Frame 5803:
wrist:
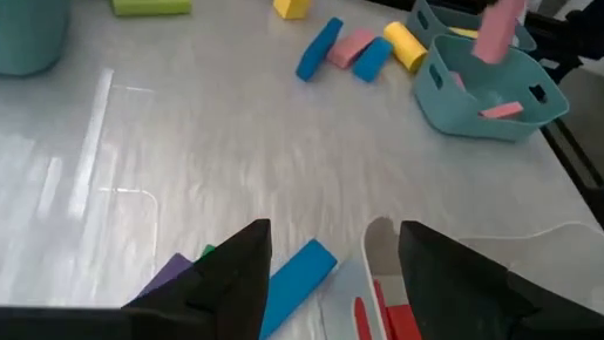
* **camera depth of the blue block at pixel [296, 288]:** 24 cm
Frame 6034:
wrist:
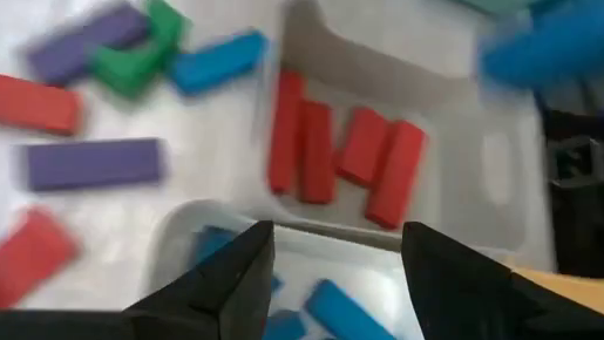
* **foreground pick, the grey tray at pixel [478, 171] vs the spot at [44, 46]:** The spot at [44, 46]
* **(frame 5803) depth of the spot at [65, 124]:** 28 cm
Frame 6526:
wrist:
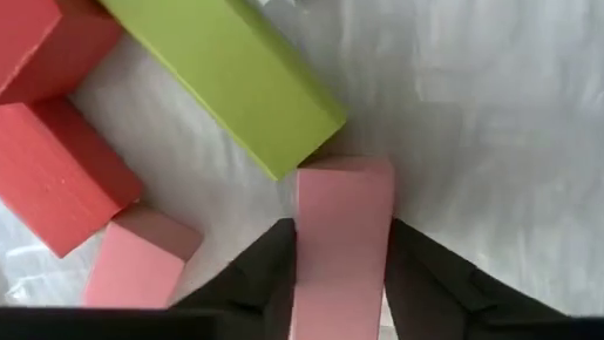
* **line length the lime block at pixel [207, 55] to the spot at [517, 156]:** 8 cm
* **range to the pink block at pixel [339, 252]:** 10 cm
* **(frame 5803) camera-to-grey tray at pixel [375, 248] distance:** 25 cm
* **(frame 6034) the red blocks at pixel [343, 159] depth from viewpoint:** 28 cm
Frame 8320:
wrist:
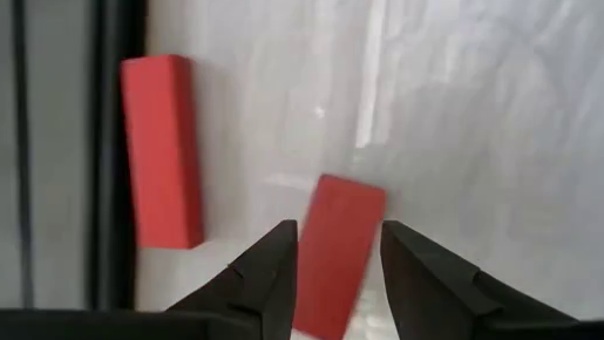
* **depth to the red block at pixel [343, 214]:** 15 cm
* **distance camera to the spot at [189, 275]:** 19 cm
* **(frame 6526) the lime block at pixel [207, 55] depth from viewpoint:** 9 cm
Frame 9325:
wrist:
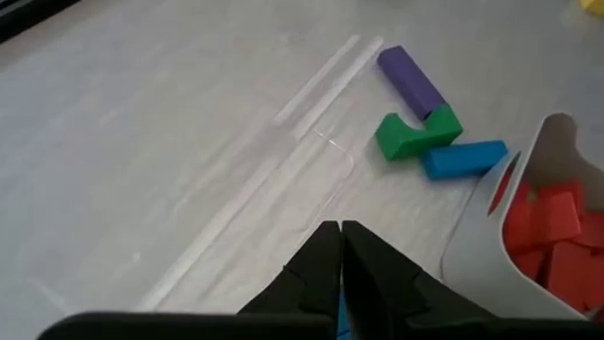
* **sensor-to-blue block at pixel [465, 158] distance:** 33 cm
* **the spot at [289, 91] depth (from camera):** 34 cm
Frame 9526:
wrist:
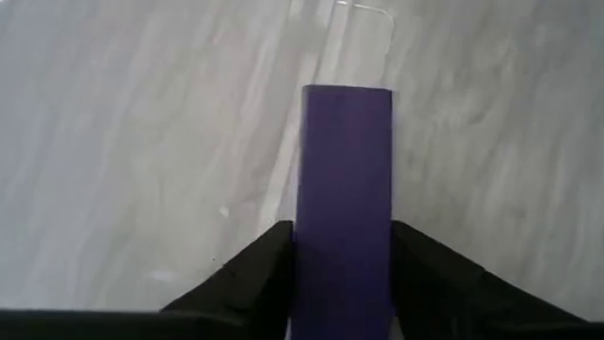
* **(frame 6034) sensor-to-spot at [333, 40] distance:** 27 cm
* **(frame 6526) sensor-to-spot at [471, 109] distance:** 10 cm
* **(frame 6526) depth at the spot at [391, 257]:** 9 cm
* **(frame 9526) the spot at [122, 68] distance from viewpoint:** 13 cm
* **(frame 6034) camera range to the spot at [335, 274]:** 27 cm
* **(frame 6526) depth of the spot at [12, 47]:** 8 cm
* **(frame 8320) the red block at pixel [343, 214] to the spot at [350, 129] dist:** 4 cm
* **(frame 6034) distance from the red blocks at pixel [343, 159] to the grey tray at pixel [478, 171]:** 11 cm
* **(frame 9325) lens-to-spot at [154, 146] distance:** 29 cm
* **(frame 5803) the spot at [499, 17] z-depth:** 31 cm
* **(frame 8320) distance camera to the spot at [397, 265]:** 9 cm
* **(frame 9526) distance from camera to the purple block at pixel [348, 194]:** 10 cm
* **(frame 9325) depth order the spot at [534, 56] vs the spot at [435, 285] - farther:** The spot at [534, 56]
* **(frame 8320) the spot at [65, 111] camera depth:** 20 cm
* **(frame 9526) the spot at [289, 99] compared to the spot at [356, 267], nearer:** The spot at [356, 267]
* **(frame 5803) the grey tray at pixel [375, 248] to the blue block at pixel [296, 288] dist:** 6 cm
